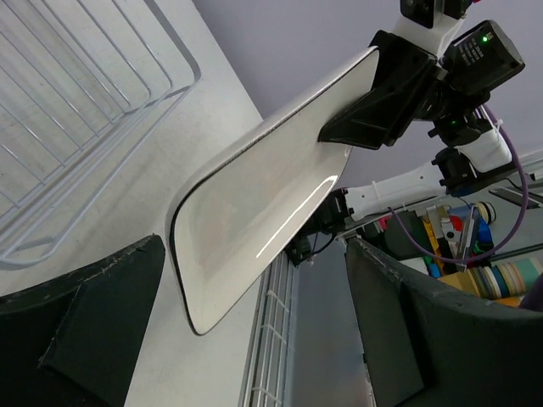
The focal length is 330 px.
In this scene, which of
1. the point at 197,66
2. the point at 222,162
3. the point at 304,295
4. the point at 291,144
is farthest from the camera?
the point at 304,295

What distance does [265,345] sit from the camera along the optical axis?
0.52 m

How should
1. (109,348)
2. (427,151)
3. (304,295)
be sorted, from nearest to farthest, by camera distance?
(109,348) → (304,295) → (427,151)

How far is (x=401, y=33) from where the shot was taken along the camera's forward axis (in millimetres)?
319

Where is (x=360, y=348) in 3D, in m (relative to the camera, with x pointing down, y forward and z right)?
(0.414, 0.962, 0.276)

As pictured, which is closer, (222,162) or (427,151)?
(222,162)

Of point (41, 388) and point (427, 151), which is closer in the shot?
point (41, 388)

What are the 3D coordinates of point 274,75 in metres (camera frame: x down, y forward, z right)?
(-0.343, 0.864, 0.025)

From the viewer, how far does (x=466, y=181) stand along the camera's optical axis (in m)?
0.61

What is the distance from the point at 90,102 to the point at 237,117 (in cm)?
40.3

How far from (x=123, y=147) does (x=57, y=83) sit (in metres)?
0.09

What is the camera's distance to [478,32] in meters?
0.34

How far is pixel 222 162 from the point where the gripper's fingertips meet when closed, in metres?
0.04

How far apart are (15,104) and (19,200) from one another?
92mm

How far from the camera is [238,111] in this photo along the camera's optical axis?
29.73 inches

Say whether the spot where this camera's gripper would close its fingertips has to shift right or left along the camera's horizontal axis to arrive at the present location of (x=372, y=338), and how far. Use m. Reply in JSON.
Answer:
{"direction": "right", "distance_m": 0.041}

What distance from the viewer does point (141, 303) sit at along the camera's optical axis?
125mm

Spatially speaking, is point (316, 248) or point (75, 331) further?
point (316, 248)

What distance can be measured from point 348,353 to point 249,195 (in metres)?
0.78

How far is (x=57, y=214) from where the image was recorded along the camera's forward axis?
0.967 feet

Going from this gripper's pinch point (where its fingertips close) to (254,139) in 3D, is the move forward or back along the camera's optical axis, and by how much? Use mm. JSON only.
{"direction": "forward", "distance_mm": 27}

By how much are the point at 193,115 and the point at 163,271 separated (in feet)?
0.97

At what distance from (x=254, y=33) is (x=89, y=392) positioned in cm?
86.1

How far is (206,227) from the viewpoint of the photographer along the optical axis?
192mm

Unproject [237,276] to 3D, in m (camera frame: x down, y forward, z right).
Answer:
(0.056, 0.266, -0.022)

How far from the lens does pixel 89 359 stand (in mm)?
89

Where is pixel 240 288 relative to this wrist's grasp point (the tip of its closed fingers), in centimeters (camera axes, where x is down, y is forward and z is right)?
(5.0, 12.0, -1.5)
